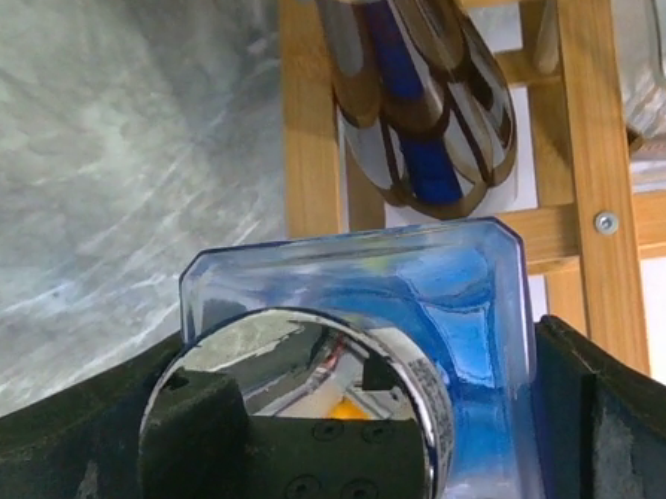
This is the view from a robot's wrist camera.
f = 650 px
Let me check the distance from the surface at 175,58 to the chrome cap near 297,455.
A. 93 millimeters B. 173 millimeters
B
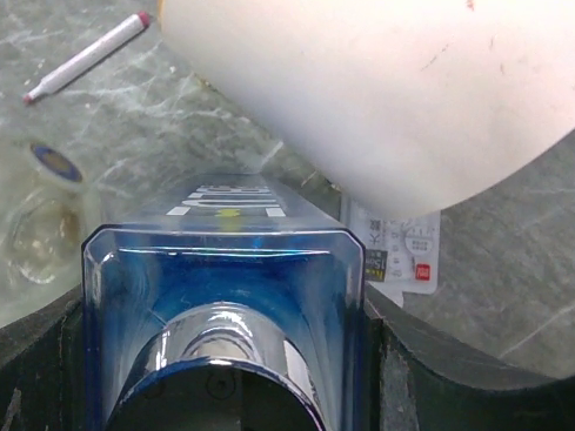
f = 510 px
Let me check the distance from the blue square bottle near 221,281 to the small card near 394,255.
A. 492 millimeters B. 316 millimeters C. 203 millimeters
B
